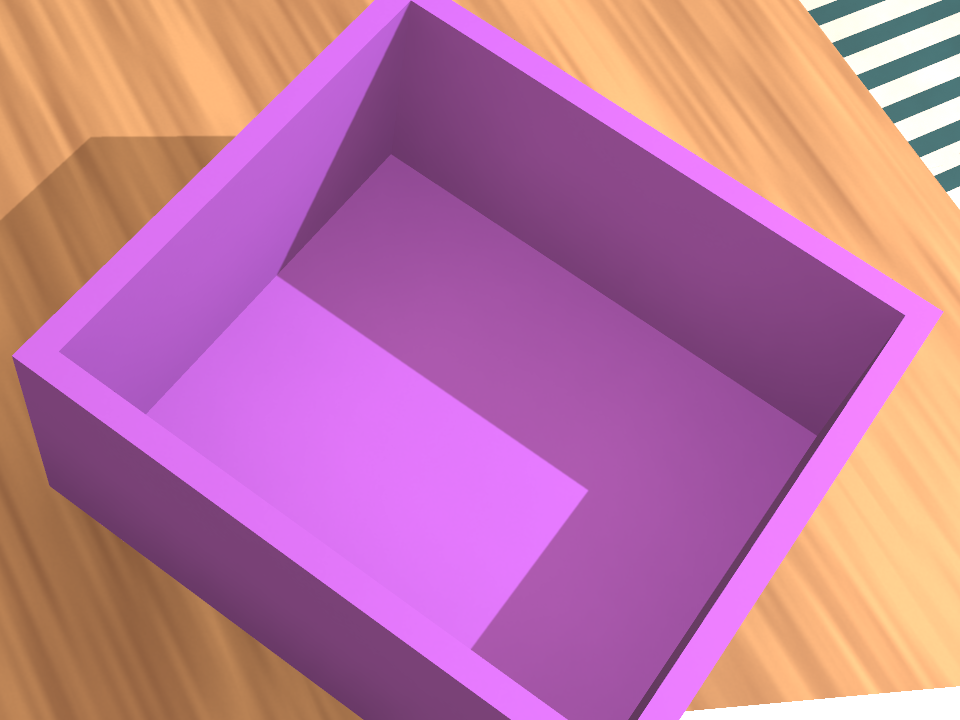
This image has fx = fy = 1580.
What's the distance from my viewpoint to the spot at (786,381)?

35.3 cm

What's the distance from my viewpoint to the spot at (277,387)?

35.0 cm

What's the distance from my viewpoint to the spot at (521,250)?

37.5 cm

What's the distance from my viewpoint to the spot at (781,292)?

33.1 cm

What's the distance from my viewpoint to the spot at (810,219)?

39.4 cm

